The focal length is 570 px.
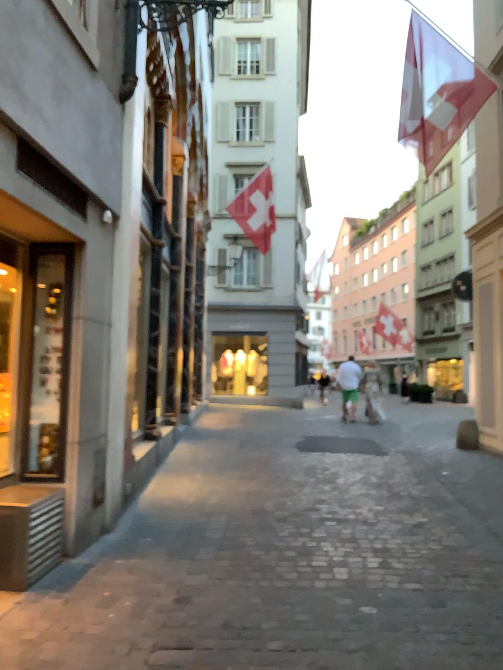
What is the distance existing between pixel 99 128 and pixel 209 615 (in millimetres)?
3413

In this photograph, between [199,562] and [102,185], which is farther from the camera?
[102,185]

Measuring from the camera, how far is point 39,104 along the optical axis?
10.4ft

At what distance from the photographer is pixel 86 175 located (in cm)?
397

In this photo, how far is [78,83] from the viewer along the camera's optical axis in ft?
12.4

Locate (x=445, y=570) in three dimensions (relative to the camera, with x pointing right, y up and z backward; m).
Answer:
(1.25, -1.56, -3.64)

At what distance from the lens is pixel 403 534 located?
4383 mm

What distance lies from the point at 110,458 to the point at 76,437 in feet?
1.72

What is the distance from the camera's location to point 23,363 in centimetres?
399

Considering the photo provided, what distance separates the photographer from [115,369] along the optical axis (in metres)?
4.48

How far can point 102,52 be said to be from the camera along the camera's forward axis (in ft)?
13.8

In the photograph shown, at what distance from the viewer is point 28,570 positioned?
3.34 meters

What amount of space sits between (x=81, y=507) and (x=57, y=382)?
3.01ft

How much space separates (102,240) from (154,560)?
234cm

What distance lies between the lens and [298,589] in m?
3.33

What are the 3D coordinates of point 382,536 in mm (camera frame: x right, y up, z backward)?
(1008, -1596, -4320)

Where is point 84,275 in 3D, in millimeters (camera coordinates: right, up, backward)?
(-1243, 395, -4223)

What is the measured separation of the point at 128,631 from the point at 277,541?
1607 millimetres

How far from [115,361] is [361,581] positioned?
7.85ft
